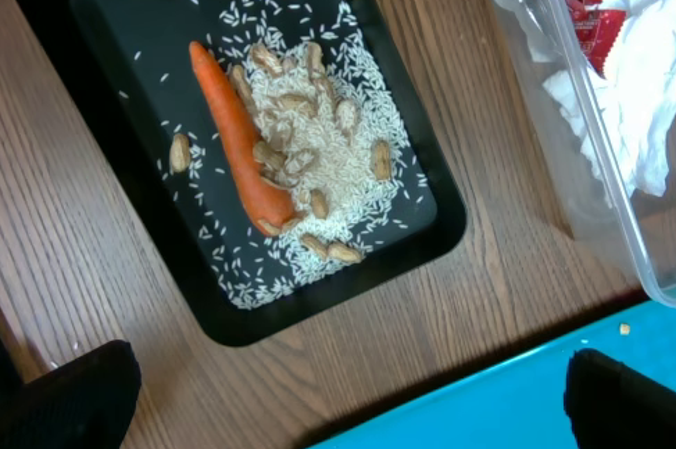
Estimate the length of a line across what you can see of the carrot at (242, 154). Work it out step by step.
Actual size ≈ 13.3 cm
Opposite edges: (190, 49), (279, 227)
Apparent size = √((279 − 190)² + (227 − 49)²) = 199 px
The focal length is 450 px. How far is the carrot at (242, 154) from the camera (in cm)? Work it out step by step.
Depth = focal length × actual size ÷ apparent size = 450 × 13.3 ÷ 199 = 30.1 cm
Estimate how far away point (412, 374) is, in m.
0.348
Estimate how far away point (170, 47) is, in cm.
30.2
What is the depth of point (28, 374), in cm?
33.4
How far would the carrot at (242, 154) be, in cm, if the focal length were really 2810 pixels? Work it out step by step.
Depth = focal length × actual size ÷ apparent size = 2810 × 13.3 ÷ 199 = 187.8 cm
